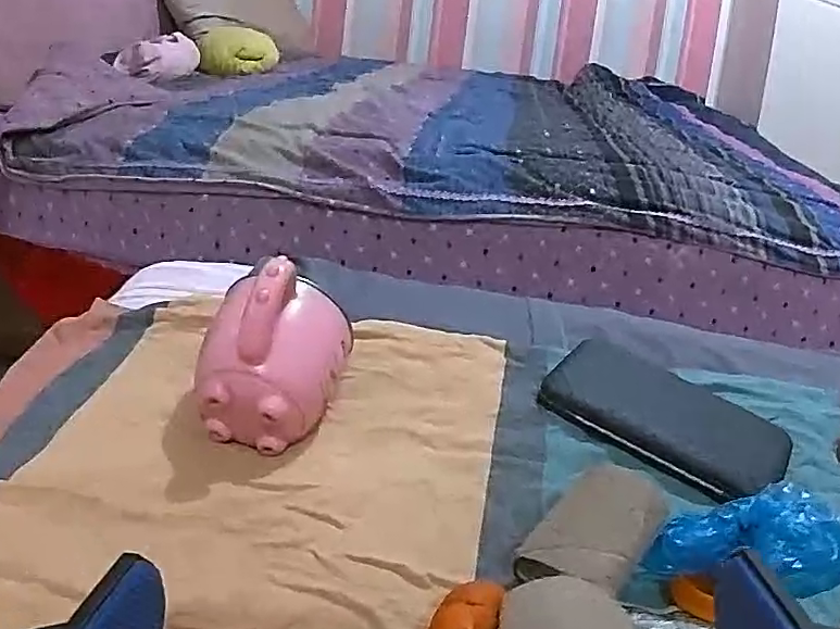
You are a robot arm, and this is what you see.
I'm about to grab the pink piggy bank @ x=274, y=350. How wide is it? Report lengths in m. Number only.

0.071

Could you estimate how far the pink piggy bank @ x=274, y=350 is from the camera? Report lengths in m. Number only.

0.316

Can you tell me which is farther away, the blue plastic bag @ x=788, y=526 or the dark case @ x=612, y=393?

dark case

